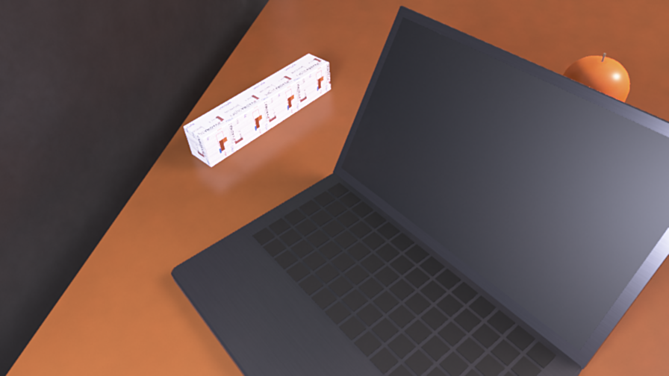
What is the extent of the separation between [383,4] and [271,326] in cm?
63.8

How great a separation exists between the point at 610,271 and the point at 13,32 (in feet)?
1.800

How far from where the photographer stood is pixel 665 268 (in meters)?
0.463

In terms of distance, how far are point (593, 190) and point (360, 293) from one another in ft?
0.666

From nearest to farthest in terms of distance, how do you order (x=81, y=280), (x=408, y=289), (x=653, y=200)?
(x=653, y=200)
(x=408, y=289)
(x=81, y=280)

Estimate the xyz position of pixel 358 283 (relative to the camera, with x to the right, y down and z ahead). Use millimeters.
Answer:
(22, 84, 455)

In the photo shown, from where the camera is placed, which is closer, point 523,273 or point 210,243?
point 523,273

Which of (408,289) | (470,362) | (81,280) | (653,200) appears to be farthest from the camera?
(81,280)

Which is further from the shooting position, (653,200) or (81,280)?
(81,280)

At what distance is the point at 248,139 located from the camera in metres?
0.623

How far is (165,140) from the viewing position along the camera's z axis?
758mm

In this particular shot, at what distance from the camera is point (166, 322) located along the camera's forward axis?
45.2 cm

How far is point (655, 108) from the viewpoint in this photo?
24.84 inches

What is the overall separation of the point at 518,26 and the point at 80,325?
28.33 inches

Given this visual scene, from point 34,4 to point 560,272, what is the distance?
53.4 centimetres

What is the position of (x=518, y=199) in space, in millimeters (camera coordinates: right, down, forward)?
(150, 9, 419)

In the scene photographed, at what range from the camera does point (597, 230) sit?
0.379 m

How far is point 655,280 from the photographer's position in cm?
45.5

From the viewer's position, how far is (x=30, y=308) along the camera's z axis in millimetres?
535

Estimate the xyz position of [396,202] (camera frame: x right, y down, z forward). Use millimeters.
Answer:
(61, 14, 504)

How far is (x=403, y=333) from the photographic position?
1.373 ft

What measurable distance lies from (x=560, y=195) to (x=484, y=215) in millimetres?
66
